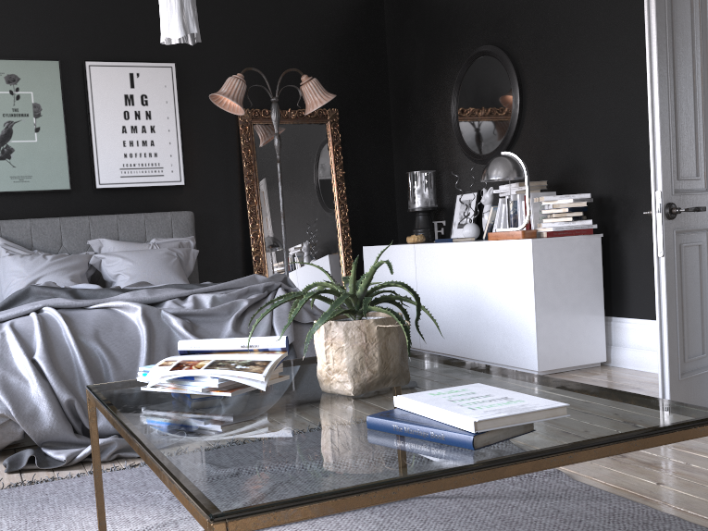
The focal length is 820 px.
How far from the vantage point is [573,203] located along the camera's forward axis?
5379 millimetres

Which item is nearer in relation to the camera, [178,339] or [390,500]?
[390,500]

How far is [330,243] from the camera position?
25.2 feet

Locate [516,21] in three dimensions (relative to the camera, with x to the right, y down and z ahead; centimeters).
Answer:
(121, -181, 626)

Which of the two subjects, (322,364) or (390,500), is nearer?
(390,500)

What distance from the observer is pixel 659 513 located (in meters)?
2.69

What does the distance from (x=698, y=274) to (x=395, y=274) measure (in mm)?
3117

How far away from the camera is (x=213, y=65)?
7.33 m

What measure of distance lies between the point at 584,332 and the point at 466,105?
2348 mm

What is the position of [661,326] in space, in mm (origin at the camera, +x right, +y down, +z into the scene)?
(1404, 279, 3823)

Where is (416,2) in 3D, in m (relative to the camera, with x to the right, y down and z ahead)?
(0.56, -2.36, 7.52)

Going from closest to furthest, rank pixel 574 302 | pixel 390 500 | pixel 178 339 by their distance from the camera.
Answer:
pixel 390 500, pixel 178 339, pixel 574 302

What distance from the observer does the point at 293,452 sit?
1550mm

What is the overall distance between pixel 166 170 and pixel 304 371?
16.2 ft

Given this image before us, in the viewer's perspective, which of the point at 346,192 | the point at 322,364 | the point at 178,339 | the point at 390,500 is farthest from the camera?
the point at 346,192

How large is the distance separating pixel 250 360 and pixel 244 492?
858 millimetres

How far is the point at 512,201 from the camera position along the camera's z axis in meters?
5.83

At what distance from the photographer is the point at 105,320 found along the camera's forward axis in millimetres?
4389

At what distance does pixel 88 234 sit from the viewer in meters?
6.70

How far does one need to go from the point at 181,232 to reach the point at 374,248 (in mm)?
1672

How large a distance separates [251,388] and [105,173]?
17.2 feet

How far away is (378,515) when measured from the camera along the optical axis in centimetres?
280

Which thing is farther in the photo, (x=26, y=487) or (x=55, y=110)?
(x=55, y=110)
